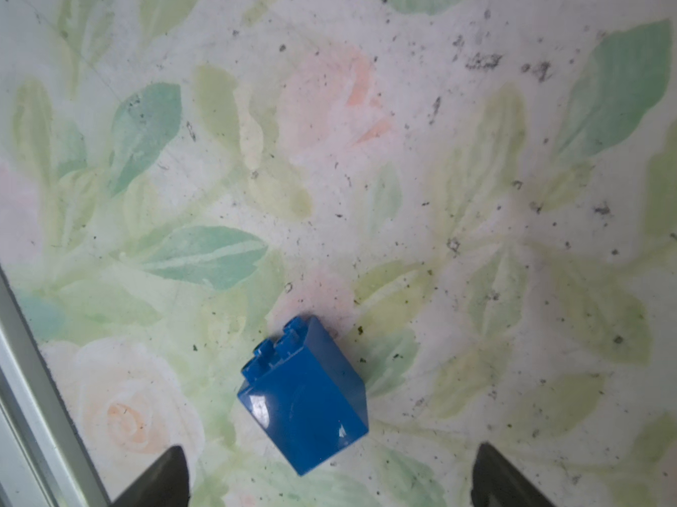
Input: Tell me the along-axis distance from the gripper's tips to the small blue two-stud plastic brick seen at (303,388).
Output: Approximately 0.025m.
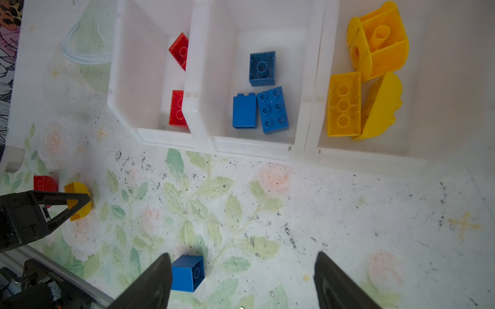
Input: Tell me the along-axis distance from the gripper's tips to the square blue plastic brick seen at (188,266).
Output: Approximately 0.091m.
